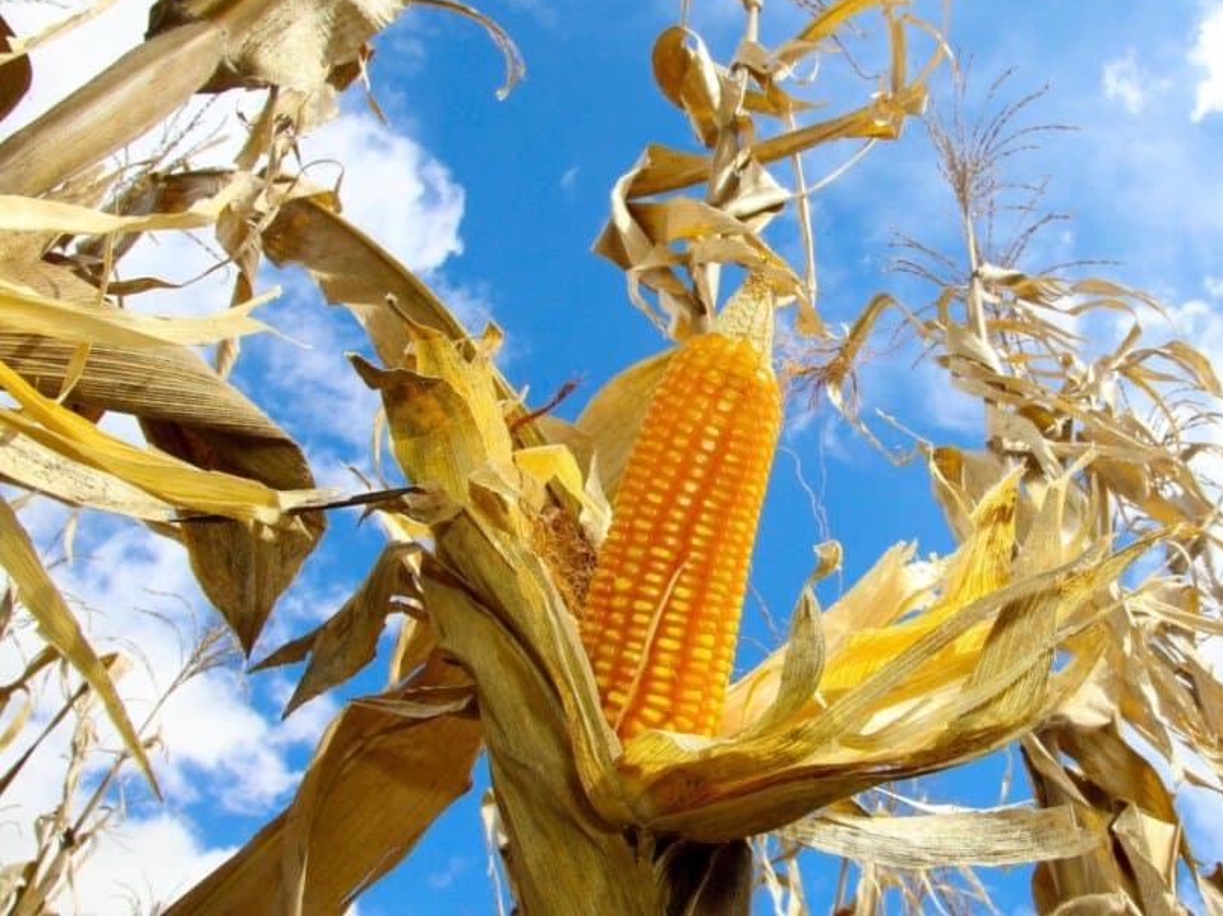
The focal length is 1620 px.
depth to the papery husk leaf @ <842, 735> = 668 mm.
